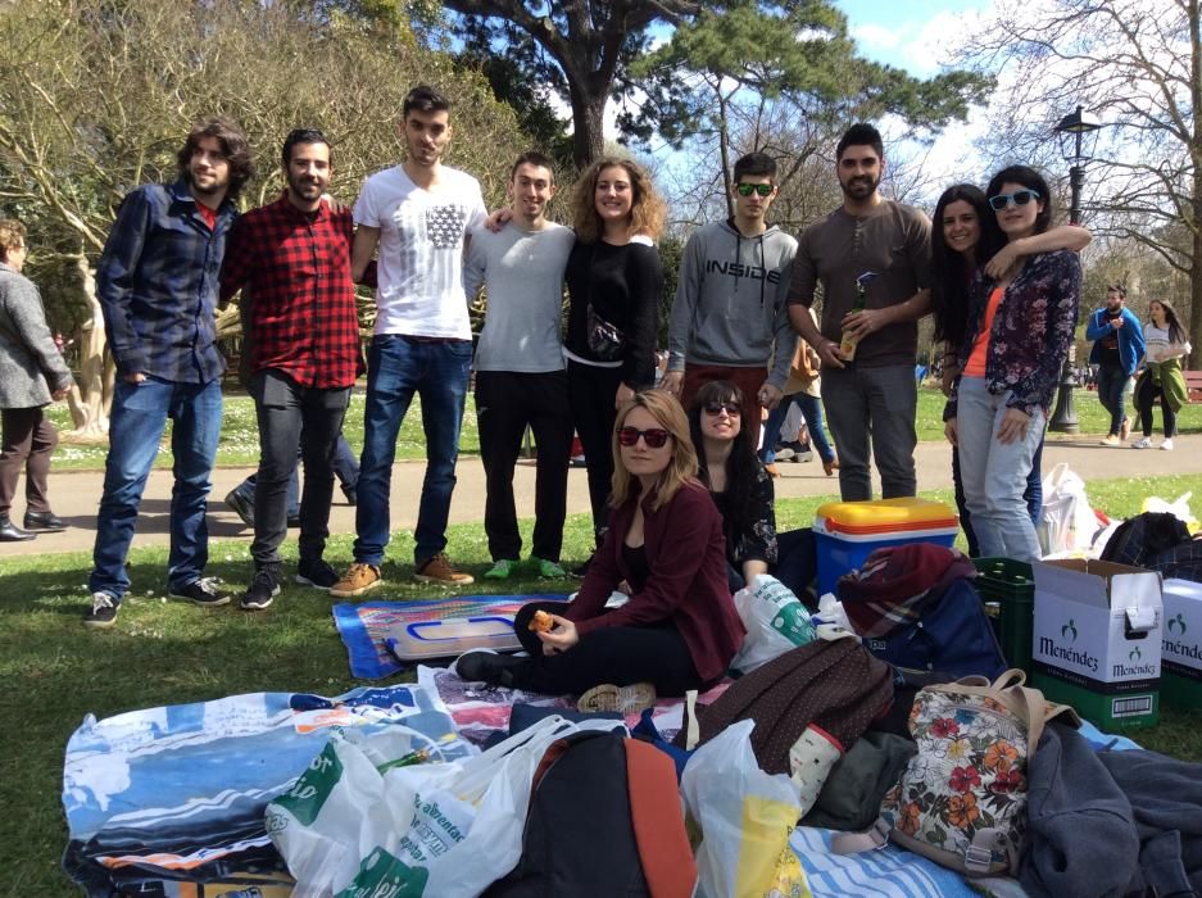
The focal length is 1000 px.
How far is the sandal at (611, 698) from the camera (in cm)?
357.6
